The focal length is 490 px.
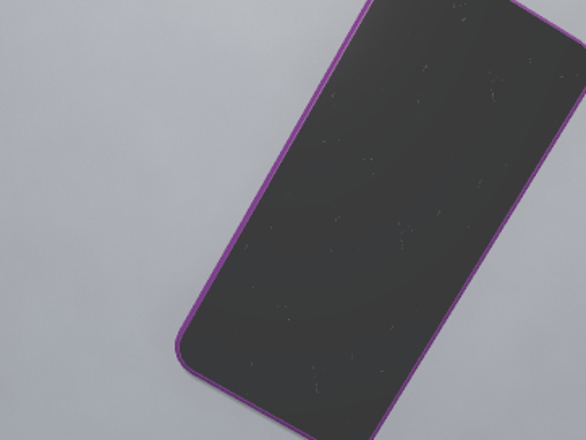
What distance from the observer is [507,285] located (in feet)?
0.569

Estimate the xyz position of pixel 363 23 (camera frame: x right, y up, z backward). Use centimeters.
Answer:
(2.3, 6.3, -16.5)

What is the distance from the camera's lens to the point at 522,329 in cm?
17.3

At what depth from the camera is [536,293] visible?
174 mm

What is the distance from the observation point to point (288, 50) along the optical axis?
0.172 metres

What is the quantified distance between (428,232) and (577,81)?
68mm

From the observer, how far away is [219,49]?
0.171 meters

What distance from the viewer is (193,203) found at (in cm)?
17.0

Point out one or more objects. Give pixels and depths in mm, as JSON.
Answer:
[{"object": "phone", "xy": [384, 201], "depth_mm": 164}]

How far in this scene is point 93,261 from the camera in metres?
0.168

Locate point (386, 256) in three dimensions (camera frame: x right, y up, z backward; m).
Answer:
(0.031, -0.013, -0.164)

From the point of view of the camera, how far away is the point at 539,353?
0.569 ft
